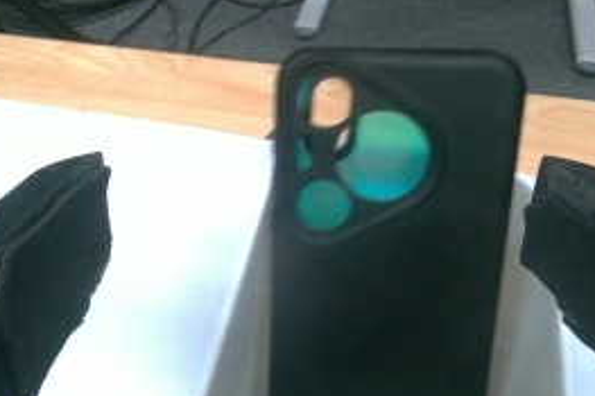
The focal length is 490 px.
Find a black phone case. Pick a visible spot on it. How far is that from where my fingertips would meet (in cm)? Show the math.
Where the fingertips would meet: pixel (304, 181), depth ≈ 11.2 cm
Black phone case: pixel (394, 177), depth ≈ 16.0 cm
Forward = object depth − fingertip depth = 16.0 − 11.2 = 4.8 cm
Right of the fingertips ≈ 3.3 cm
Down from the fingertips ≈ 0.1 cm
Straight-line distance = √(forward² + right² + down²) = √(4.8² + 3.3² + 0.1²) = 5.8 cm
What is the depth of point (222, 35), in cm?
147.0
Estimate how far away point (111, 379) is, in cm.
22.5
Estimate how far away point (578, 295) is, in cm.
8.0
